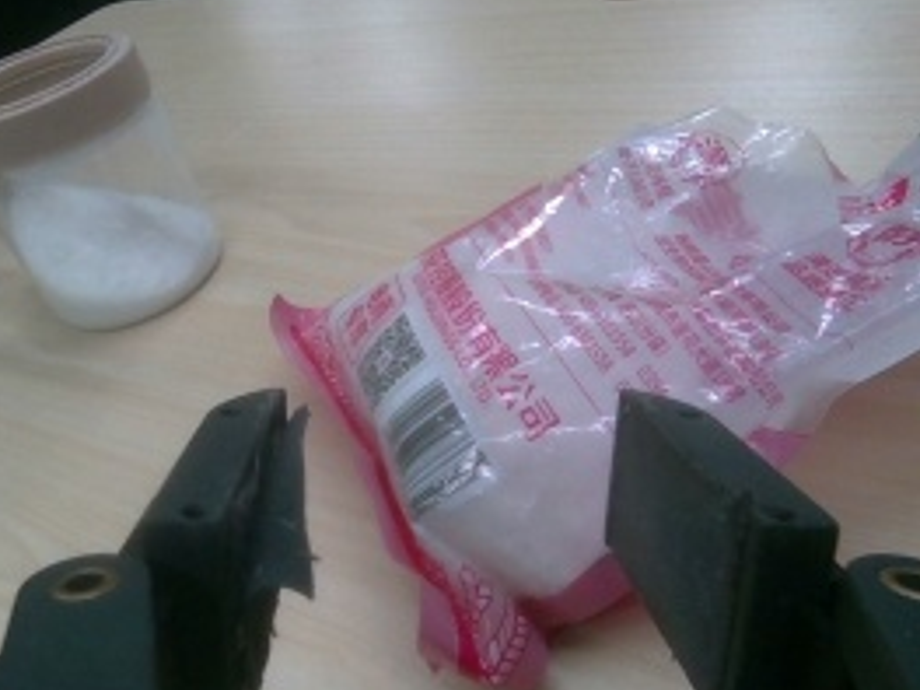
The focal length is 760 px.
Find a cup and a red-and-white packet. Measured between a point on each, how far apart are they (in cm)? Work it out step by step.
Cup: at (50, 124), depth ≈ 25.5 cm
Red-and-white packet: at (708, 302), depth ≈ 15.4 cm
Gap across the image ≈ 19.1 cm
Depth gap = 25.5 - 15.4 = 10.1 cm
Distance = √(gap across the image² + depth gap²) = √(19.1² + 10.1²) = 21.6 cm
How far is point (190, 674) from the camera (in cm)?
7.3
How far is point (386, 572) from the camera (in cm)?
20.0
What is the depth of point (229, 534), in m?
0.072
